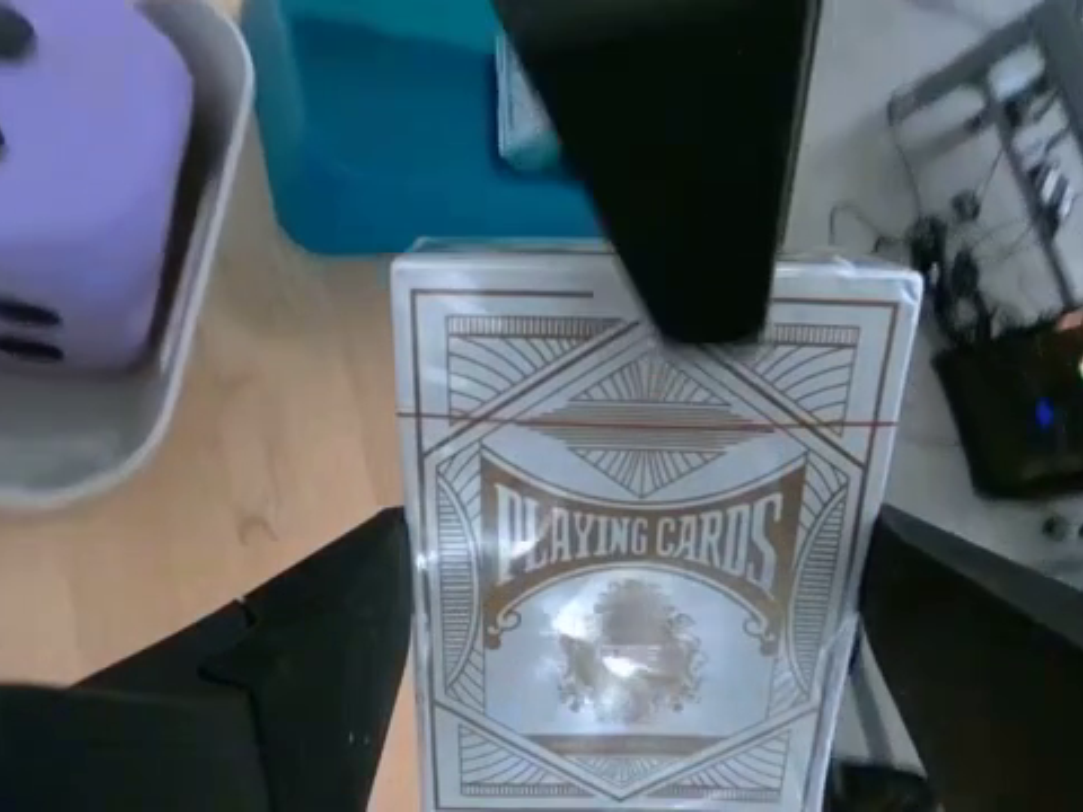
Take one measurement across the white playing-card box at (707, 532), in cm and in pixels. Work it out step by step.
Real size: about 6.1 cm
Opposite edges: (414, 532), (869, 532)
Apparent size = 869 - 414 = 455 px
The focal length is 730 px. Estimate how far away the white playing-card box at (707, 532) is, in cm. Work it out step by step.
Depth = focal length * real size / apparent size = 730 * 6.1 / 455 = 9.8 cm
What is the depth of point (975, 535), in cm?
207.1
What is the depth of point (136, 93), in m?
0.172
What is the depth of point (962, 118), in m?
2.700
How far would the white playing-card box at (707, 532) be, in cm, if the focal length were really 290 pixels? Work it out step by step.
Depth = focal length * real size / apparent size = 290 * 6.1 / 455 = 3.9 cm
